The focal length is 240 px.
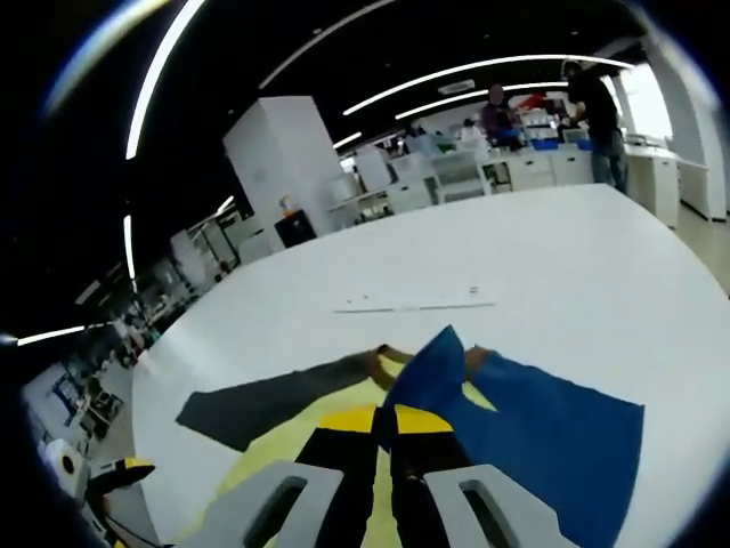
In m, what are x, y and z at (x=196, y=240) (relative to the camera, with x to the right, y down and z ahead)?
(-4.238, -1.248, 4.380)

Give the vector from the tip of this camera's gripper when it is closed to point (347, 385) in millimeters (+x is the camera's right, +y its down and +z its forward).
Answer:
(-49, 56, 151)

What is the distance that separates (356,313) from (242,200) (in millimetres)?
3467

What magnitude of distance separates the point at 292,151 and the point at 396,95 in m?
3.77

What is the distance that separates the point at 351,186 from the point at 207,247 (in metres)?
4.34

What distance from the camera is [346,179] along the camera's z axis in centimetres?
236.0

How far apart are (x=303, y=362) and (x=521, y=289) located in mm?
346

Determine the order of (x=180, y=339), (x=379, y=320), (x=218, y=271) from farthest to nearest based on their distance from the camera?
(x=218, y=271) → (x=180, y=339) → (x=379, y=320)

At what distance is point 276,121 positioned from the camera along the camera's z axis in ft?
6.99

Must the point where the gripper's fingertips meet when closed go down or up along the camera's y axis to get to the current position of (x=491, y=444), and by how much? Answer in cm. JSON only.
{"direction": "down", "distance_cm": 6.6}

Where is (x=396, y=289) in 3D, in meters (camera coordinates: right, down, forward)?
(0.032, -0.008, 0.442)

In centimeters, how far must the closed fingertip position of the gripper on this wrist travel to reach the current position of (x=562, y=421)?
15.0

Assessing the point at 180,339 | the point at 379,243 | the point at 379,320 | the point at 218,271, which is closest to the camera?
the point at 379,320

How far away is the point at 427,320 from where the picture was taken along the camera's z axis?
33.5 centimetres

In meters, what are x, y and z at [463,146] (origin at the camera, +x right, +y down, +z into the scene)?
(0.726, -1.257, 1.704)

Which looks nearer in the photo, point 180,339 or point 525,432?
point 525,432

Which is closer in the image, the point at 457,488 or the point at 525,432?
the point at 457,488

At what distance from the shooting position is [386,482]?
159mm

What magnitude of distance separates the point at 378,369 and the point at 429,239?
15.82 inches

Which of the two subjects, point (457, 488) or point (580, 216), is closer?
point (457, 488)

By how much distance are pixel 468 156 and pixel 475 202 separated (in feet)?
4.43

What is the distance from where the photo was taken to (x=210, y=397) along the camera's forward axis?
1.183 feet

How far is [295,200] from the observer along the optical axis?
257.1 centimetres

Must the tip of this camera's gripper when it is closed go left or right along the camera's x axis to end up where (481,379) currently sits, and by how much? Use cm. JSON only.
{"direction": "right", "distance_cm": 9.0}

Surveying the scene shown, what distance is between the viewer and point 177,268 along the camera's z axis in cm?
397.0

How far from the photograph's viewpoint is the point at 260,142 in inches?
88.33

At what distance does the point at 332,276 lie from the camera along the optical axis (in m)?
0.62
